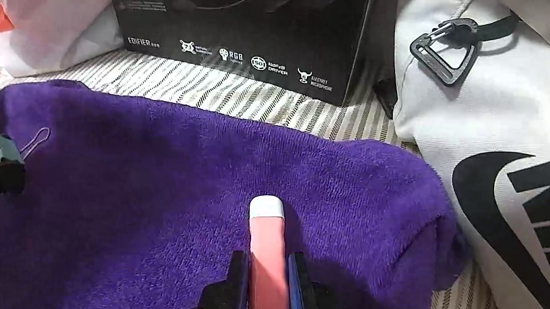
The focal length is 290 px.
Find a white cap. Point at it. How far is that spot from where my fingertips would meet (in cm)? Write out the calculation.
Where the fingertips would meet: at (271, 266), depth ≈ 12.9 cm
White cap: at (266, 204), depth ≈ 13.7 cm
Forward = object depth - fingertip depth = 13.7 - 12.9 = 0.8 cm
Right of the fingertips ≈ -0.2 cm
Down from the fingertips ≈ -2.8 cm
Total distance = √(forward² + right² + down²) = √(0.8² + (-0.2)² + (-2.8)²) = 2.9 cm
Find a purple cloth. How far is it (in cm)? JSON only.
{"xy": [131, 213], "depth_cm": 14.7}
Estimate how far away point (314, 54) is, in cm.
17.5
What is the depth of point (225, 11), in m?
0.17
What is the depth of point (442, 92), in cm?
12.6
